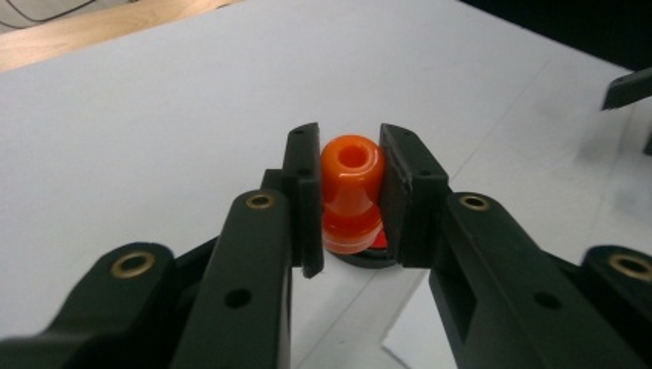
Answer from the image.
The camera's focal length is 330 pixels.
> What's the camera's distance to the spot at (x=85, y=142)?
A) 8.4 inches B) 5.6 inches
A
> distance from camera to the orange stamp at (x=351, y=191)?
A) 4.0 inches B) 2.1 inches
A
> Please tell me the depth of the spot at (x=562, y=205) as seen from the camera.
A) 9.3 inches B) 13.6 inches
A
